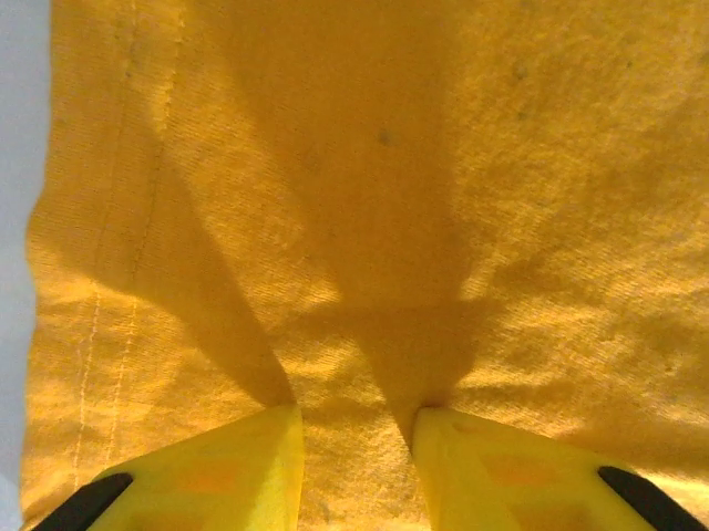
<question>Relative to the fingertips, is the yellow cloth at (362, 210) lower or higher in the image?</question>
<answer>Higher.</answer>
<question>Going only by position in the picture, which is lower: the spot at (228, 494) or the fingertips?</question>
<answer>The spot at (228, 494).</answer>
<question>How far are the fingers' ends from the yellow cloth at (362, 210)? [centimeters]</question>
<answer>4.8 centimeters.</answer>
